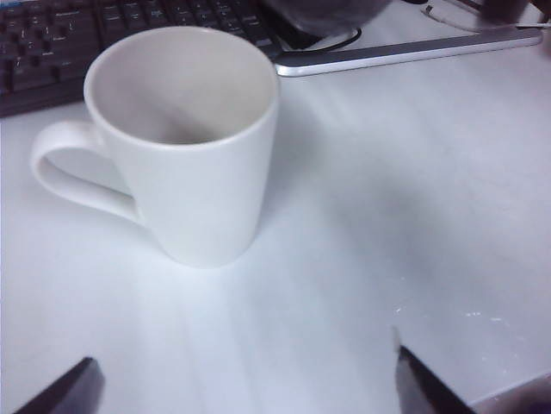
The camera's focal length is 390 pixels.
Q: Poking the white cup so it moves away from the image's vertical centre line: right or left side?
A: right
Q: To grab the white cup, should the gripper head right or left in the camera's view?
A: left
